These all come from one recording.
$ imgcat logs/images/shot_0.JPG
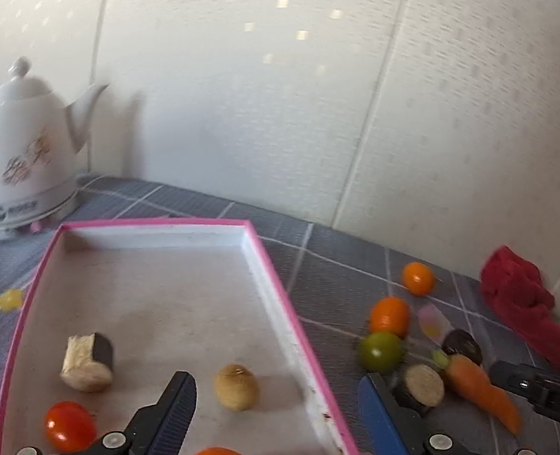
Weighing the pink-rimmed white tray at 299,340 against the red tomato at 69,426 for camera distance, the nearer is the red tomato.
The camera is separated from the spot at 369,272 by 0.344 m.
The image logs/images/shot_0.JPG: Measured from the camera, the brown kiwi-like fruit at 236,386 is 0.161 m away.
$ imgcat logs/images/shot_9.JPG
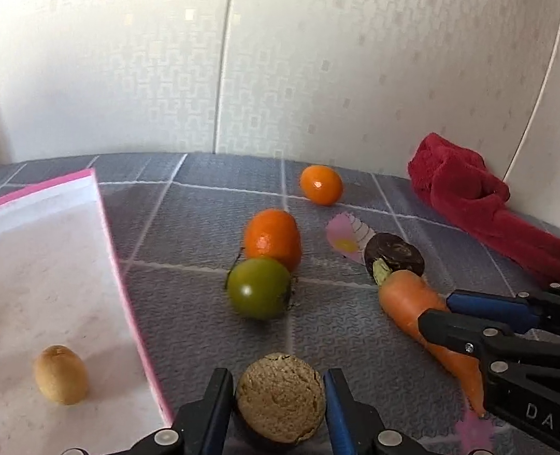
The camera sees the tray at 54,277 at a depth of 0.168 m.
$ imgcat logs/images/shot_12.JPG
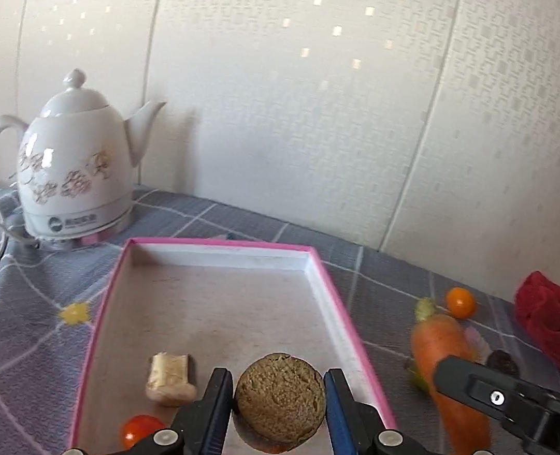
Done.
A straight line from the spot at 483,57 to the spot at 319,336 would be 0.380 m long.
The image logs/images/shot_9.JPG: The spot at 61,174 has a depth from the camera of 0.281 m.
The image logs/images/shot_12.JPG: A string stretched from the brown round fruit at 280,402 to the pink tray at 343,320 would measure 0.155 m.
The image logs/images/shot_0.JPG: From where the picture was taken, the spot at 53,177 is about 0.284 m away.
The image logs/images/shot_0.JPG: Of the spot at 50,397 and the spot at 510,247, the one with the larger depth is the spot at 510,247.
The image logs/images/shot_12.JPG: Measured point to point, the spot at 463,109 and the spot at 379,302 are 0.261 m apart.
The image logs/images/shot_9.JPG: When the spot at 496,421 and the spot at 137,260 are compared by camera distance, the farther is the spot at 137,260.
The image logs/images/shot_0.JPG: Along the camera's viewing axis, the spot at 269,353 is 0.214 m out.
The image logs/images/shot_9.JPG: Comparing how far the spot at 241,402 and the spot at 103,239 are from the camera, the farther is the spot at 103,239.
